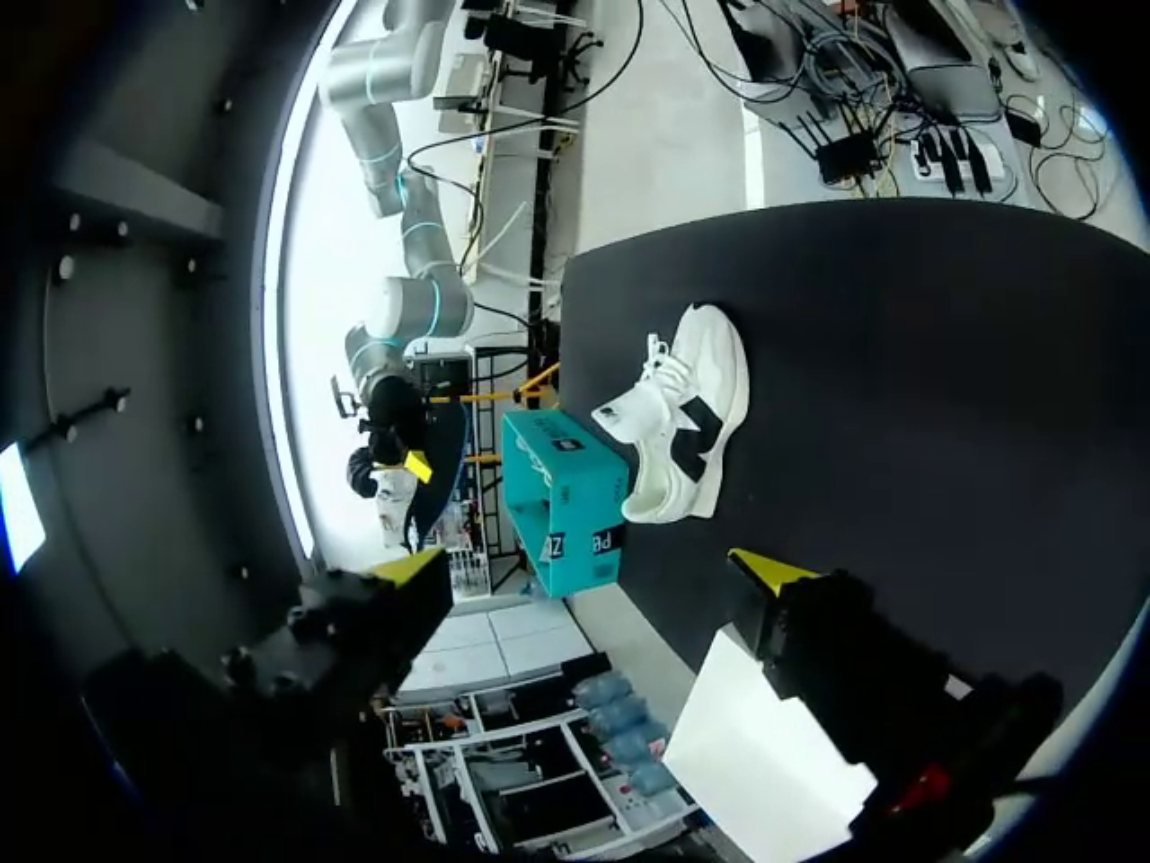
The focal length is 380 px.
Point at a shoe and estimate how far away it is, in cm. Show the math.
Location: (685, 409)
Endpoints: (634, 520), (705, 306)
Size in the image = sqrt((705 - 634)**2 + (520 - 306)**2) = 225 px
True size ~ 28.1 cm
Distance from the camera = focal length * true size / size in the image = 380 * 28.1 / 225 = 47.5 cm
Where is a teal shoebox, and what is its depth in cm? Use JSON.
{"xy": [565, 484], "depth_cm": 64.9}
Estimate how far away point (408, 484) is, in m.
3.310
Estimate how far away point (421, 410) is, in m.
0.498
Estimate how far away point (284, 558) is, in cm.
270.2
